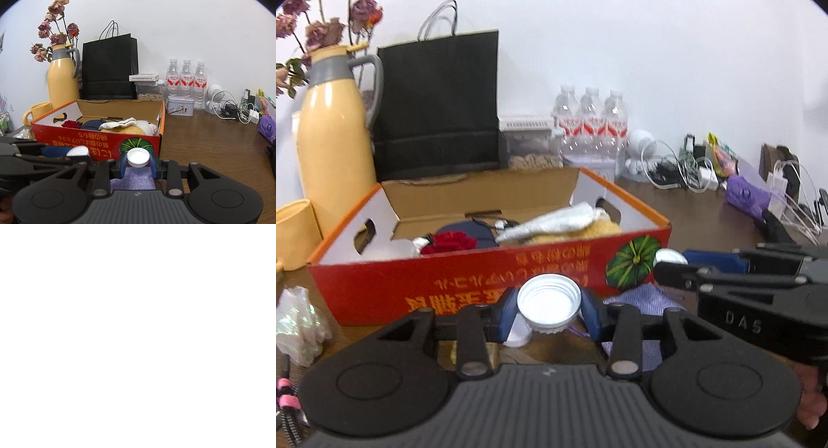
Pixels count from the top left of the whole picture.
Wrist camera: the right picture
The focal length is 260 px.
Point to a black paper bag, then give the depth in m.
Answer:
(438,104), 0.405 m

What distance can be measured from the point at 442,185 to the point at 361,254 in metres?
0.169

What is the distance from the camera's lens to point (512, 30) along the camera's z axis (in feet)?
1.492

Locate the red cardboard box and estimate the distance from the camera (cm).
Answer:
[469,276], 18.0 cm

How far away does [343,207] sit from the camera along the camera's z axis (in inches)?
11.76

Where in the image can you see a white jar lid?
(549, 302)

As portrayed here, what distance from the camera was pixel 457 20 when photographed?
0.410 meters

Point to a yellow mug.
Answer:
[294, 234]

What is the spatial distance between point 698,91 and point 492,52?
25.03 inches

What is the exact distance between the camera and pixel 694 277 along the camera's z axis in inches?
5.54

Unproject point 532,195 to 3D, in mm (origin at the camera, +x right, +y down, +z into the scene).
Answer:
(-29, -55, 408)

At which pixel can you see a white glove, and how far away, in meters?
(552, 221), 0.227 meters

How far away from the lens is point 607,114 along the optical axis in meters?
0.574

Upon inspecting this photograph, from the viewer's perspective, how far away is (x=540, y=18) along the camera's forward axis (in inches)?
17.79

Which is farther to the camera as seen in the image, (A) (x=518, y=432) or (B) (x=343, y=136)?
(B) (x=343, y=136)

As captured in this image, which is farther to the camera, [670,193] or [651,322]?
[670,193]

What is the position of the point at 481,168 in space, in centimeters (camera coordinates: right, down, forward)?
(-13.2, -11.9, 47.2)

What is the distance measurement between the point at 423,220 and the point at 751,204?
25.57 inches

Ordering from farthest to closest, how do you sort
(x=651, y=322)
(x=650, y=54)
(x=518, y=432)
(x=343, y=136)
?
(x=650, y=54) → (x=343, y=136) → (x=651, y=322) → (x=518, y=432)

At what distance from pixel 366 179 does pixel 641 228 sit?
16.00 inches

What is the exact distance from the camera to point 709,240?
0.347 meters

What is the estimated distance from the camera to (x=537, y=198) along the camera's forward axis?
413mm

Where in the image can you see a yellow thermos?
(335,145)
